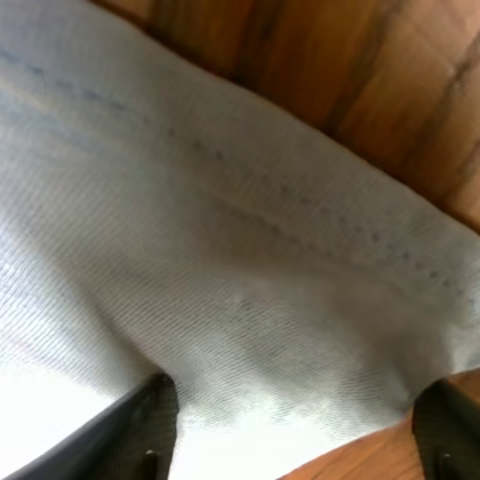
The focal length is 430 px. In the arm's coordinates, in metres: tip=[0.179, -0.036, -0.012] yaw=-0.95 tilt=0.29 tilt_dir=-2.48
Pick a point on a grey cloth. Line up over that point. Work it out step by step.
Grey cloth: at (134, 231)
Spot straight below the gripper: (293, 393)
Error right in the picture ≈ -0.025 m
Error up in the picture ≈ 0.045 m
Picture right, in the arm's axes = (cos(yaw), sin(yaw)) = (cos(-0.95), sin(-0.95)) = (0.582, -0.813)
Picture up, in the arm's axes = (-sin(yaw), cos(yaw)) = (0.813, 0.582)
Move = error right × picture right + error up × picture up = -0.025 × (0.582, -0.813) + 0.045 × (0.813, 0.582) = (0.022, 0.047) m
New position = tip + move = (0.179, -0.036) + (0.022, 0.047) = (0.201, 0.011) m
Length of the move = √(0.022² + 0.047²) = 0.052 m
Lined up already (within 0.02 m)? 0.052 ≥ 0.02, so no
